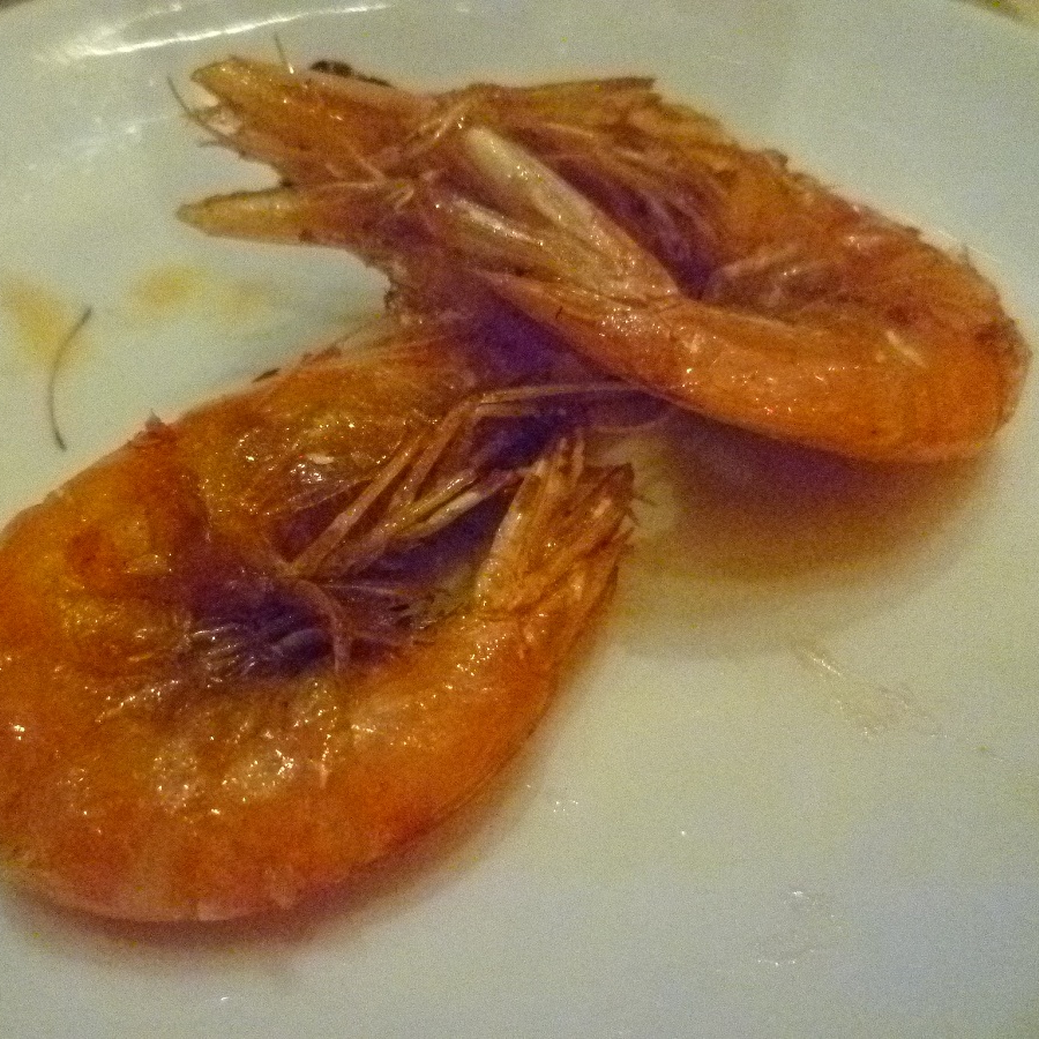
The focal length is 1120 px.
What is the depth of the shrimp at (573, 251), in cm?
17.3
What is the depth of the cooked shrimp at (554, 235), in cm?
17.3
